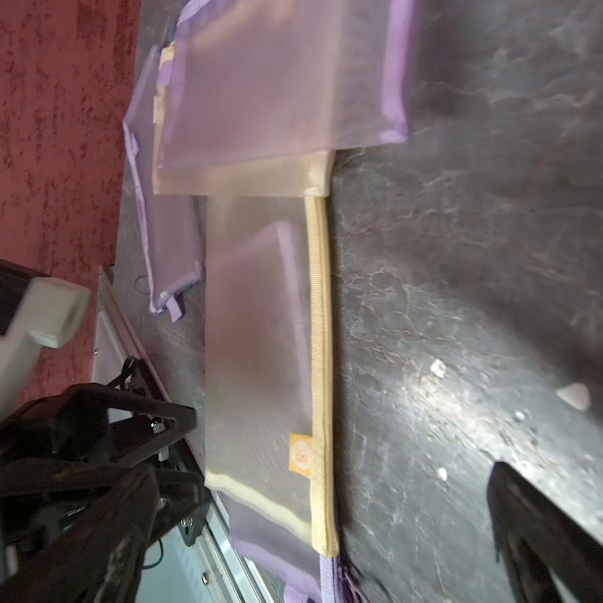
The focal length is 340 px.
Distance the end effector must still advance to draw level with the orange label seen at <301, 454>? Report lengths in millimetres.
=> 74mm along the approach axis.
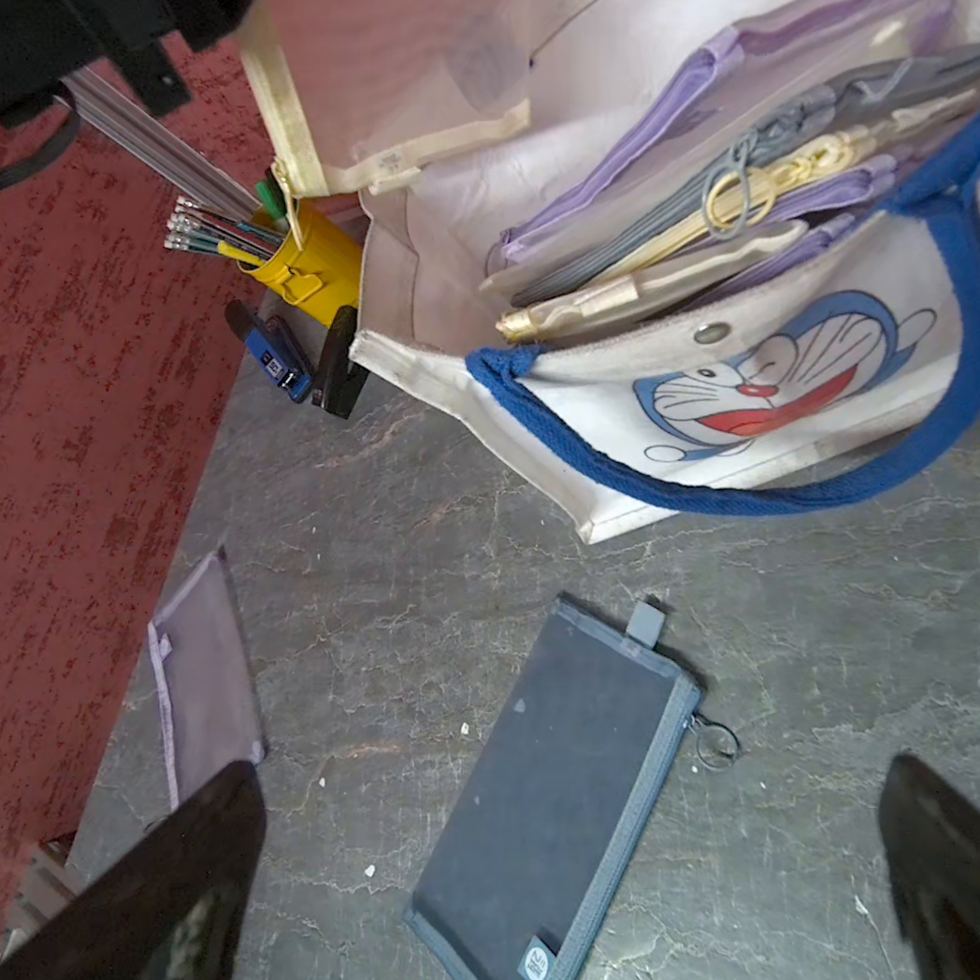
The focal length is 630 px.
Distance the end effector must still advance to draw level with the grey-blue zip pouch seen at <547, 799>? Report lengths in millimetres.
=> 202mm along the approach axis.
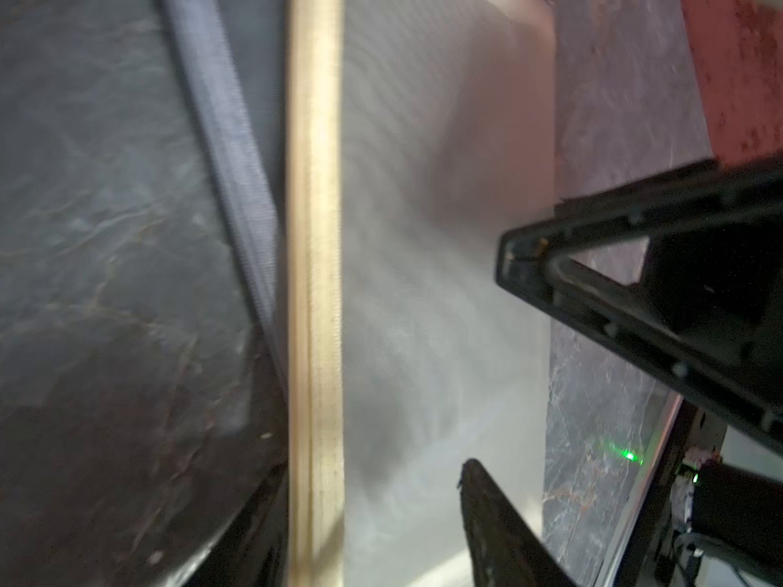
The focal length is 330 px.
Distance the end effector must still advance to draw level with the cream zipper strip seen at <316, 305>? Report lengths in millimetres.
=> 20mm along the approach axis.
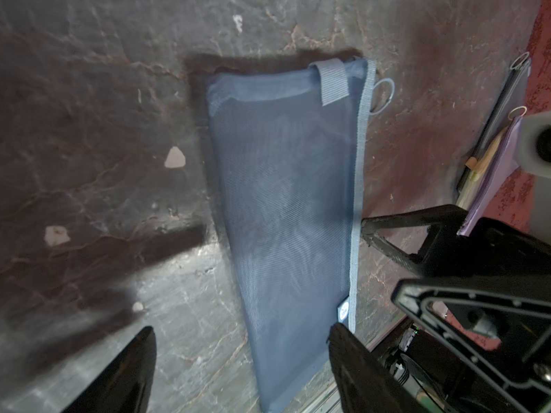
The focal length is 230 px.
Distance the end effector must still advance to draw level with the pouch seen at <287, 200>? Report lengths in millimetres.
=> 64mm along the approach axis.
